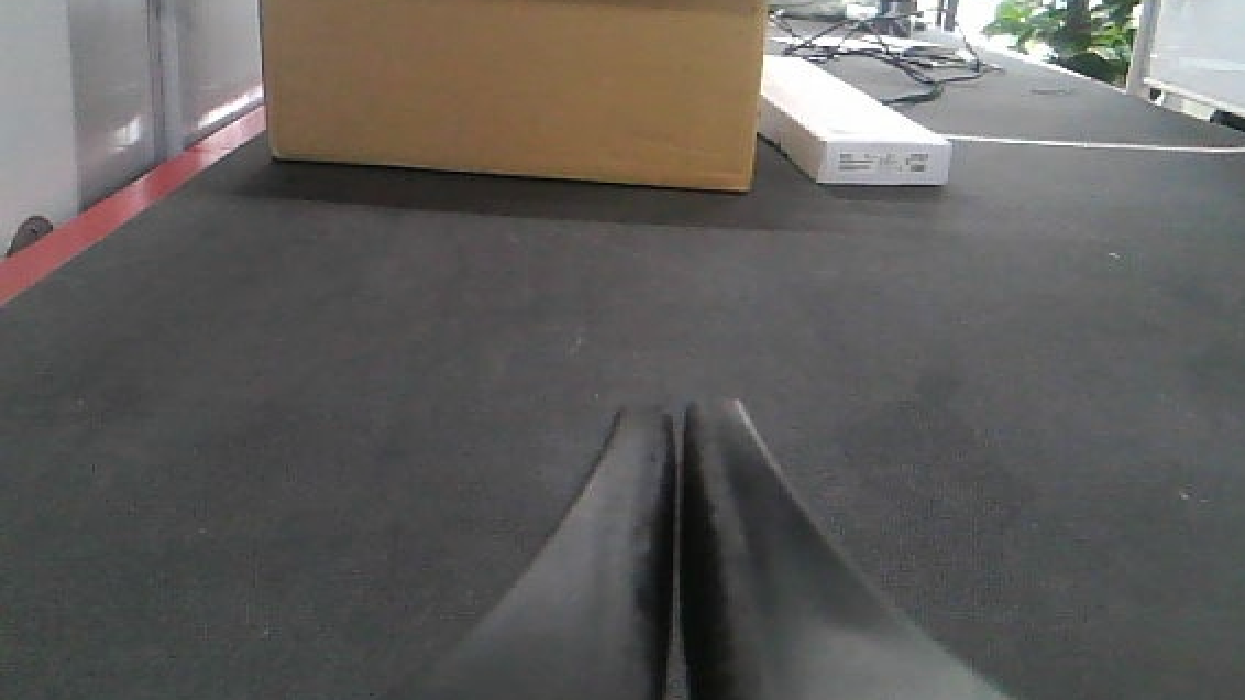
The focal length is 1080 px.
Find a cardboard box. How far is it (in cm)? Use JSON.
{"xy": [447, 34], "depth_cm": 95.2}
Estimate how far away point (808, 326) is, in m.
0.70
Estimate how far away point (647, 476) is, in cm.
9.9
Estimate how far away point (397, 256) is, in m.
0.78
